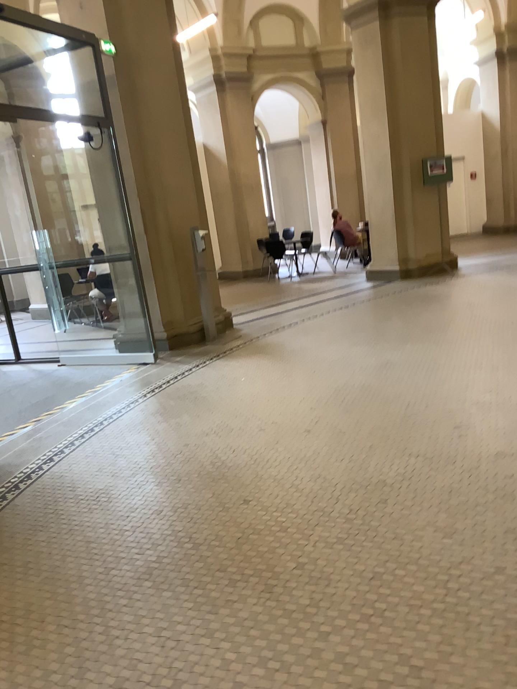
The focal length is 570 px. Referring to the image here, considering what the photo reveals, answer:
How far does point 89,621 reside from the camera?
7.12ft

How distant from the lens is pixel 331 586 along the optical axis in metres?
2.17

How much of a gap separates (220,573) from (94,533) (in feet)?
2.60

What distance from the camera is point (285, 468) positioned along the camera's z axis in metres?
3.19

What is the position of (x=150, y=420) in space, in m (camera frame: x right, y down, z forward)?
(-0.81, 0.58, 4.27)

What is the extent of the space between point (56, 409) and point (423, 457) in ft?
10.4

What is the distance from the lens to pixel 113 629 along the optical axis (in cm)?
211

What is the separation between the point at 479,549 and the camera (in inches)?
89.0

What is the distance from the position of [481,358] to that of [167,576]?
3.19 meters

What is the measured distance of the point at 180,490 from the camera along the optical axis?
3.11 m

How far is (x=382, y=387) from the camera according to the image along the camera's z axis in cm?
424

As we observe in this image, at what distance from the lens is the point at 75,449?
3.90 metres

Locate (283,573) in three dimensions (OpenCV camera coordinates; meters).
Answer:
(0.09, 0.92, 2.29)

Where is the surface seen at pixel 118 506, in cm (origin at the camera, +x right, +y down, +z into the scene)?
(-75, 87, 303)

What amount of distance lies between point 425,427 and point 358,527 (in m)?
1.12

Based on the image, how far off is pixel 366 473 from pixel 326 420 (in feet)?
2.69

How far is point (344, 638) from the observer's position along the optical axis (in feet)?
6.26

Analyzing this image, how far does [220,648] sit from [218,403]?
253 centimetres
